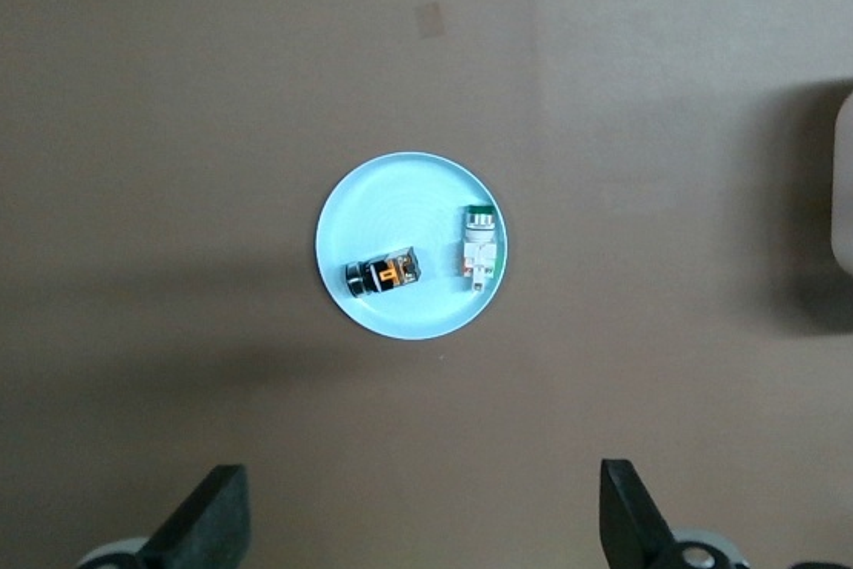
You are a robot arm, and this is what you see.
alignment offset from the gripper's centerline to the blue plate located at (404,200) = 50 mm left, 73 mm up
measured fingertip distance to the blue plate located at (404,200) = 435 mm
